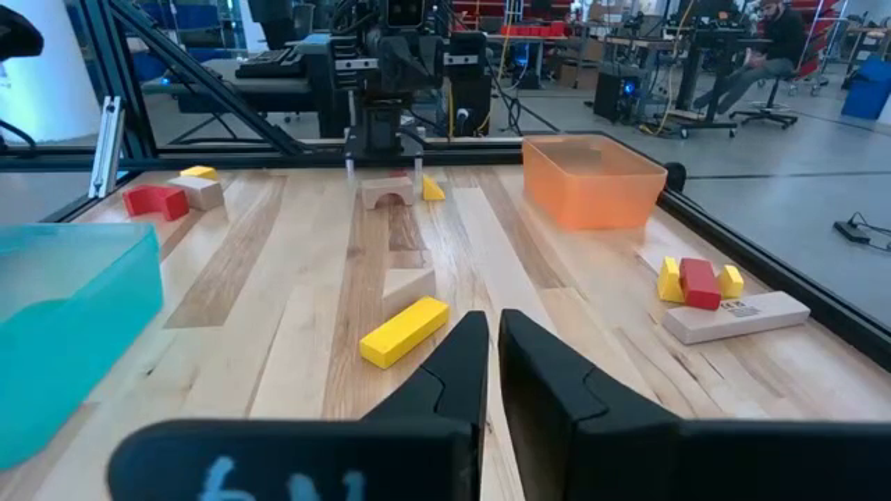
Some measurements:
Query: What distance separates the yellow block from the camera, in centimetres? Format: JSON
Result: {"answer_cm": 33.1}
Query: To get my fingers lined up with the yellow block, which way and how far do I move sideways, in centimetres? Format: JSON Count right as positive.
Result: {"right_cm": -4.4}
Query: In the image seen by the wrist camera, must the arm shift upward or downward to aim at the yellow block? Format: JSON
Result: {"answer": "down"}
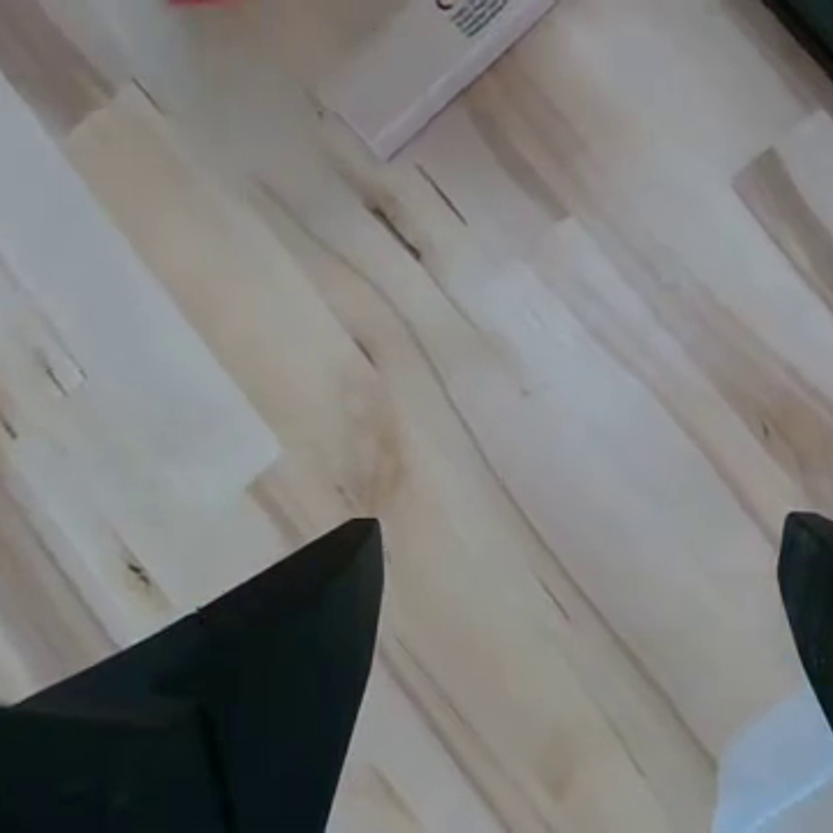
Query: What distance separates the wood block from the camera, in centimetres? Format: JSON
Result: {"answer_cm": 25.7}
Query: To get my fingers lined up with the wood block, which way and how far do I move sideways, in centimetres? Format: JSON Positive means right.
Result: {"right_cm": -3.8}
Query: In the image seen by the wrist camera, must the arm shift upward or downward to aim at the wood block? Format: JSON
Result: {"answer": "up"}
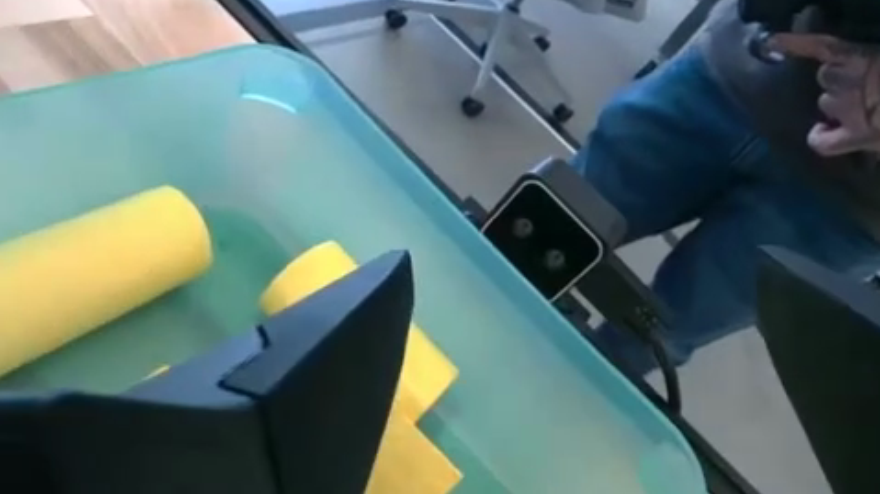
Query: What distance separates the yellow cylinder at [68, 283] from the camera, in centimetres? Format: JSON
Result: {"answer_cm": 14.6}
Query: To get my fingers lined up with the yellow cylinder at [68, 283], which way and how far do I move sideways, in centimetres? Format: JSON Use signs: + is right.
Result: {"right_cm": -12.4}
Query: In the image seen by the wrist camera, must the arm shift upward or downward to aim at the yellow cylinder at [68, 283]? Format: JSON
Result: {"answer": "down"}
